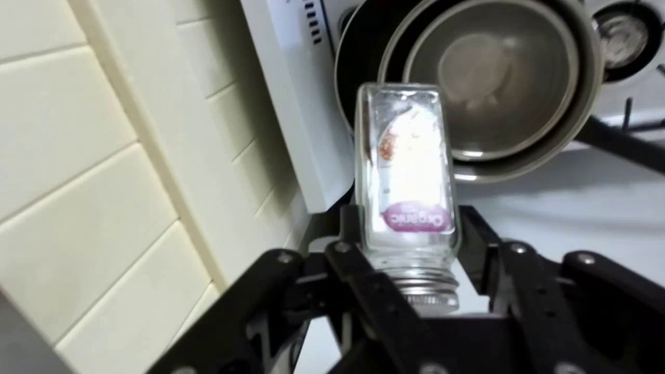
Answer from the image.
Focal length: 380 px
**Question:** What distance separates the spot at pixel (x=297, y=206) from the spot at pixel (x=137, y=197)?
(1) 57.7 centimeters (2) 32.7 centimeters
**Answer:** (2) 32.7 centimeters

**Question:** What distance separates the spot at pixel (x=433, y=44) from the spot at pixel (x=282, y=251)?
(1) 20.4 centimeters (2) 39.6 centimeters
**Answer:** (2) 39.6 centimeters

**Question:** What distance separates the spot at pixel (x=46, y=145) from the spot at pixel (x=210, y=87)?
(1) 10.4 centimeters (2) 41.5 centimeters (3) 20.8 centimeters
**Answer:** (3) 20.8 centimeters

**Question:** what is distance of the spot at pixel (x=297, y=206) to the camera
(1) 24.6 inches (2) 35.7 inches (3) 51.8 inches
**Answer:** (1) 24.6 inches

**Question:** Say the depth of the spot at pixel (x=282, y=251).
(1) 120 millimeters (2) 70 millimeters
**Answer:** (1) 120 millimeters

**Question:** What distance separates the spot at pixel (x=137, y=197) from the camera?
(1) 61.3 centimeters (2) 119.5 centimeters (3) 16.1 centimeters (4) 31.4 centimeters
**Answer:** (4) 31.4 centimeters

